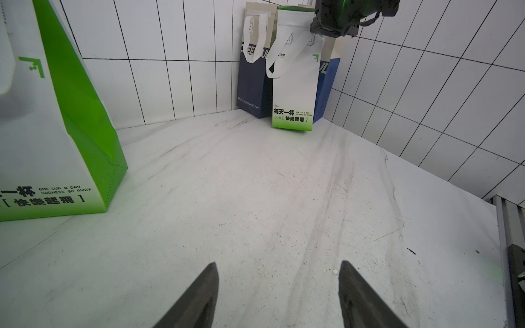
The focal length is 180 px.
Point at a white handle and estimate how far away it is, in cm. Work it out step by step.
Location: (307, 35)
Opposite edges: (274, 41), (295, 59)
Size in pixels = sqrt((295 - 274)^2 + (59 - 41)^2) = 28 px
Real size ≈ 7.1 cm
Depth = focal length * real size / size in pixels = 180 * 7.1 / 28 = 45.6 cm
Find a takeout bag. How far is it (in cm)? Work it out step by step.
Location: (63, 162)
Opposite edges: (63, 28), (63, 214)
Size in pixels = 214 - 28 = 186 px
Real size ≈ 21.2 cm
Depth = focal length * real size / size in pixels = 180 * 21.2 / 186 = 20.5 cm
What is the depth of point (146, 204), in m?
0.283
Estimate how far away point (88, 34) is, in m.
0.363
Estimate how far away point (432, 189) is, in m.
0.452
